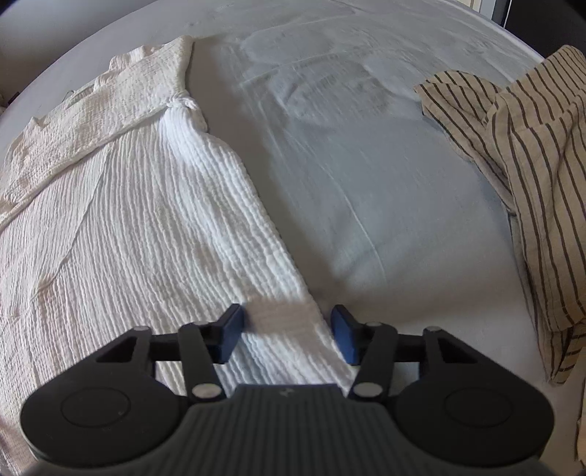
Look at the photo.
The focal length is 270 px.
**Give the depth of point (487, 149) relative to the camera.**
about 6.4 inches

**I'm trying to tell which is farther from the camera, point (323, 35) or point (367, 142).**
point (323, 35)

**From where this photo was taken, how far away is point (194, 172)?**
about 7.9 inches

